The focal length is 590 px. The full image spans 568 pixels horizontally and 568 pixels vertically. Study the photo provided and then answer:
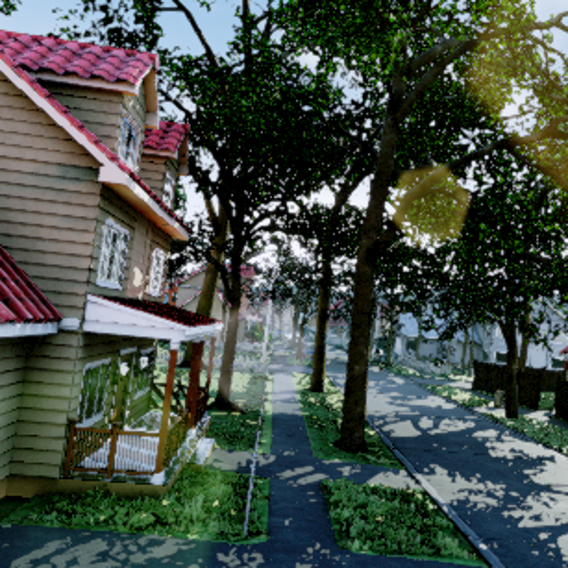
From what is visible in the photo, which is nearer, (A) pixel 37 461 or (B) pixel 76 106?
(A) pixel 37 461

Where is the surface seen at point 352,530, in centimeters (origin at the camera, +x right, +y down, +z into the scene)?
(135, 463, 1118)

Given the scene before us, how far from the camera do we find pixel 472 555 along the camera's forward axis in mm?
10666

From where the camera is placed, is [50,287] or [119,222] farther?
[119,222]

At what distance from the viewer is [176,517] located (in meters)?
11.4

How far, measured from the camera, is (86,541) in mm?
9901

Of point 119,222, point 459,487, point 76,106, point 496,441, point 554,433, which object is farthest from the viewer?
point 554,433

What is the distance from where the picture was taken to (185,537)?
411 inches

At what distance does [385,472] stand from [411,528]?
4536 mm

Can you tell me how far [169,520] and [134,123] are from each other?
8545 mm

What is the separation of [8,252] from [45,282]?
90cm

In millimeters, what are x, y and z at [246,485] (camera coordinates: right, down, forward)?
(-754, 4573, 13776)

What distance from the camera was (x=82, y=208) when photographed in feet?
40.1

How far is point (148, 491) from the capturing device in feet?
39.2

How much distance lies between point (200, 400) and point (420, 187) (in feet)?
30.3

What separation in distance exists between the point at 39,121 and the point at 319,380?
24483mm

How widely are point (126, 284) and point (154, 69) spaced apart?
5.14 metres

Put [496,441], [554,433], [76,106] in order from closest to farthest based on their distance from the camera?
[76,106], [496,441], [554,433]

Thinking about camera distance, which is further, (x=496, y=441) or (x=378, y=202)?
(x=496, y=441)

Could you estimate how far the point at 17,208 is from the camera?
12205mm

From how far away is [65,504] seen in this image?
1112 cm

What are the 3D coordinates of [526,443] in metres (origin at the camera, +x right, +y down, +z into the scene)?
(10.05, 6.55, 23.48)

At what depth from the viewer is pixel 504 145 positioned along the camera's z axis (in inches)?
633
